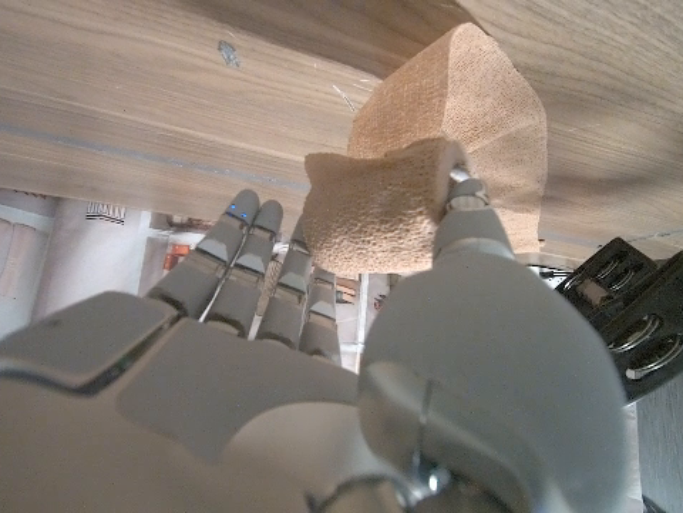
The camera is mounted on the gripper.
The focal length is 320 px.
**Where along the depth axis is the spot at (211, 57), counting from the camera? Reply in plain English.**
The spot at (211, 57) sits about 24.5cm away.

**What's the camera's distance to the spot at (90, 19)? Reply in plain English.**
Around 21.3cm.

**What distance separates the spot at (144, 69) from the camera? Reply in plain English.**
Roughly 25.7cm from the viewpoint.

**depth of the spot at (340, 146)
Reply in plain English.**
Around 36.3cm.

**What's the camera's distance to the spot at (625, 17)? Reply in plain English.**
About 21.6cm from the camera.

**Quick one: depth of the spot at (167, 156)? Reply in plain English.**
39.6cm or so.

